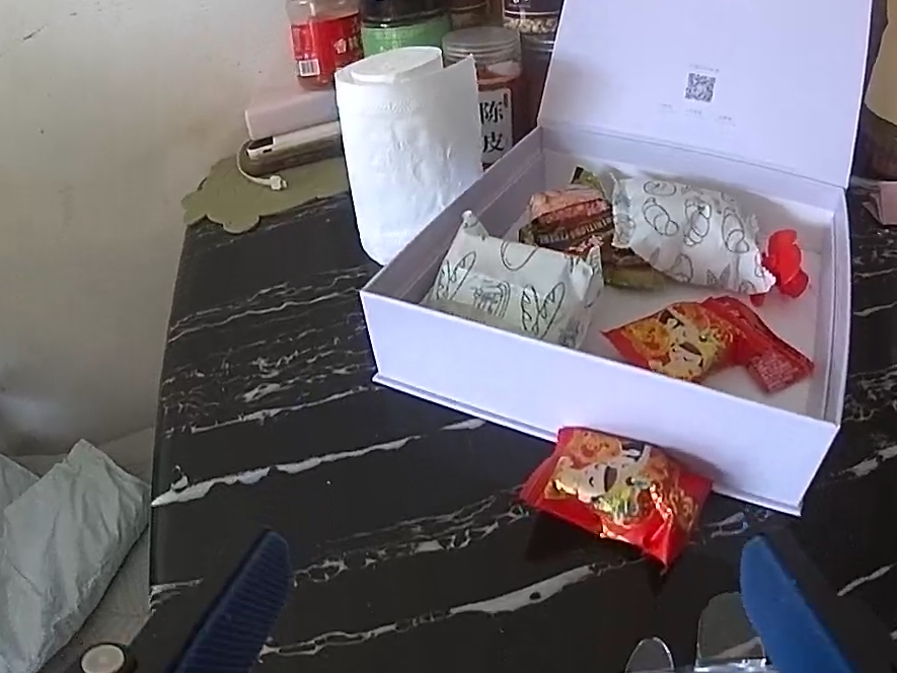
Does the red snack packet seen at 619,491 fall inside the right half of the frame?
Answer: yes
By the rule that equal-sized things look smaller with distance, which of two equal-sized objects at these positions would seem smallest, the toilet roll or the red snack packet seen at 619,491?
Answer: the toilet roll
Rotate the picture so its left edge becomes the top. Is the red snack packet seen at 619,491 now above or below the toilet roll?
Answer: below
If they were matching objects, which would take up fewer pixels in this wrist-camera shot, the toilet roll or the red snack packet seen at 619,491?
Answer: the toilet roll
